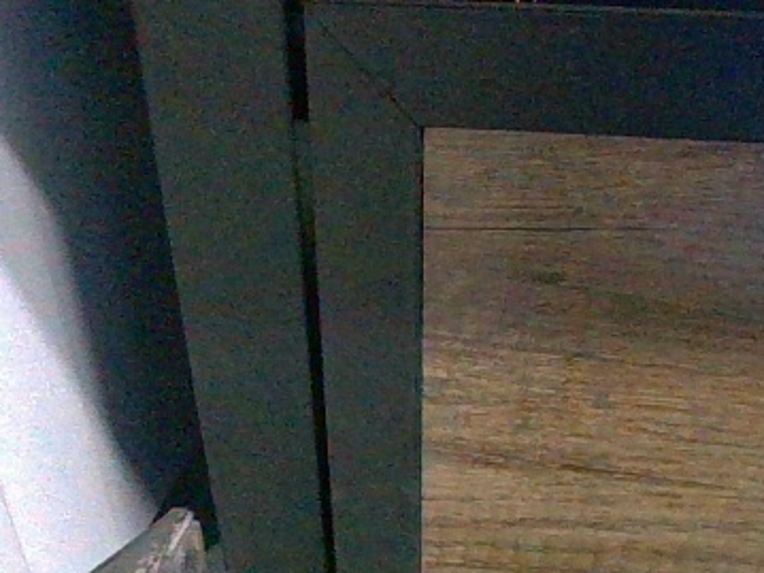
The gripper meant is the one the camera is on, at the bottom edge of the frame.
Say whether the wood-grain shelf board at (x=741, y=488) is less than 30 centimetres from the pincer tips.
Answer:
yep
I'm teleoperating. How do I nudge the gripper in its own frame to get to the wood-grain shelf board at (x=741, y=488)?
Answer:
right: 8.3 centimetres; down: 10.3 centimetres; forward: 14.2 centimetres
